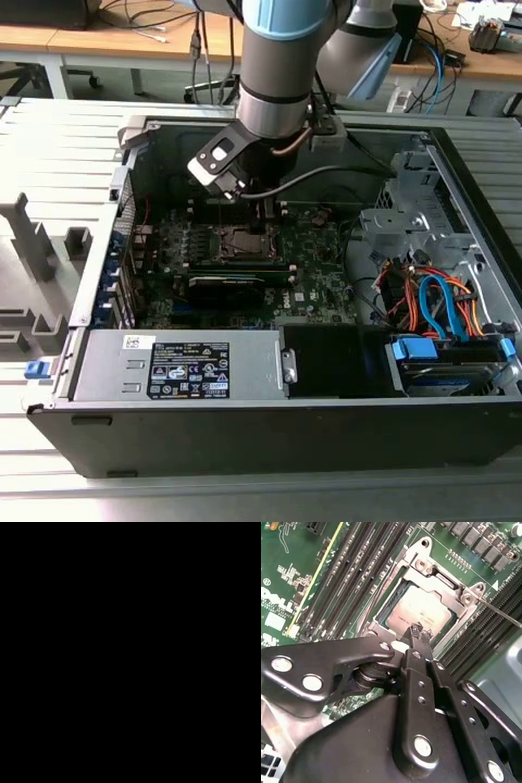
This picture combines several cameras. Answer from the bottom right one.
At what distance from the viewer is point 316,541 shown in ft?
0.49

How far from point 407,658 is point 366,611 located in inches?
2.90

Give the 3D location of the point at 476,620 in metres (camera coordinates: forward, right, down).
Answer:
(0.181, 0.073, -0.027)

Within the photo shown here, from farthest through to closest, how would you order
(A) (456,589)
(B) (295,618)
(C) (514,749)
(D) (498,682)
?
(D) (498,682) → (A) (456,589) → (B) (295,618) → (C) (514,749)

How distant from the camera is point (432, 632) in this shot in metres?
0.18

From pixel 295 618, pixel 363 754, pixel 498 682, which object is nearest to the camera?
pixel 363 754

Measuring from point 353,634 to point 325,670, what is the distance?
0.11 m

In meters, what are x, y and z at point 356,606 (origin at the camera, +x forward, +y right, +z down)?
(0.172, -0.027, -0.036)

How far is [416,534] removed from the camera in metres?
0.15

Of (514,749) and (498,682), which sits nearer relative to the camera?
(514,749)

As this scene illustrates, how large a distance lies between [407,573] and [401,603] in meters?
0.02

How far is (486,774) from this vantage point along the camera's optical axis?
6.2cm

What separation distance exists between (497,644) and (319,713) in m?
0.17

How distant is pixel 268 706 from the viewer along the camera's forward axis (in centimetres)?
6.9

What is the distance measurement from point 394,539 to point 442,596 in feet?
0.18

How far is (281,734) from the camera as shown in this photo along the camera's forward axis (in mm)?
66

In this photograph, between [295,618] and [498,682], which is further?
[498,682]

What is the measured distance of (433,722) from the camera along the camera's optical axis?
76mm

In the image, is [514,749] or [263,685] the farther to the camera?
[514,749]

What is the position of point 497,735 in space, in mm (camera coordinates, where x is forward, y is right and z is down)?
(102, 51, 41)

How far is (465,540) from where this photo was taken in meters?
0.14

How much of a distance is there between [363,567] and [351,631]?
53 millimetres

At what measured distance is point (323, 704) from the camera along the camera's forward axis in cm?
7.2
